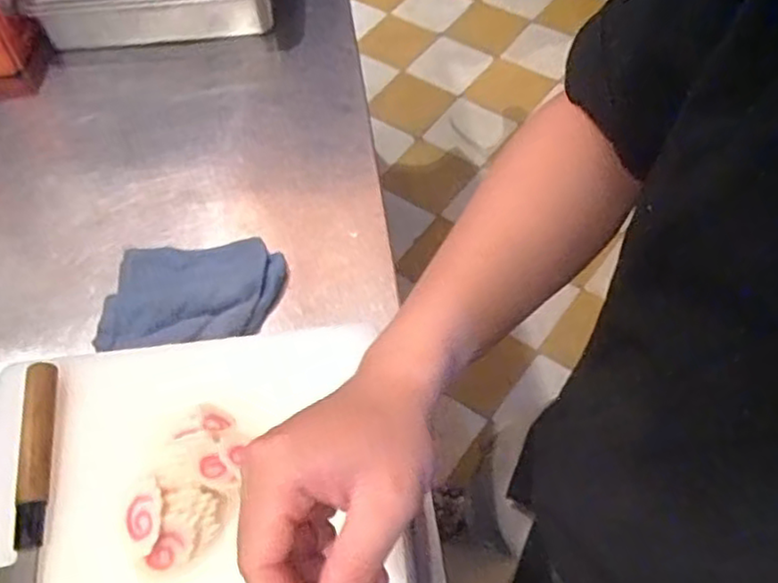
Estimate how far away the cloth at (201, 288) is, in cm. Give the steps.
Edge pixels: (104, 304), (286, 287)
Actual span: about 16.2 cm
Apparent span = sqrt((286 - 104)^2 + (304 - 287)^2) = 183 px
Focal length: about 680 px
Distance = focal length * actual span / apparent span = 680 * 16.2 / 183 = 60.2 cm
